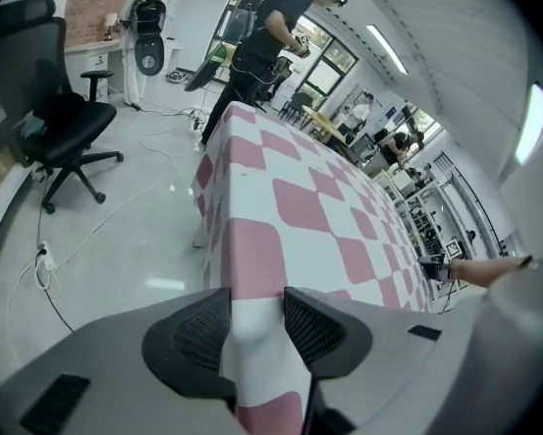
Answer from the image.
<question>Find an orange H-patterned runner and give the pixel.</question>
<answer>This image doesn't seem to have an orange H-patterned runner in it.</answer>
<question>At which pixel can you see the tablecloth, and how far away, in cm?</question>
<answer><315, 202>, 23.6 cm</answer>
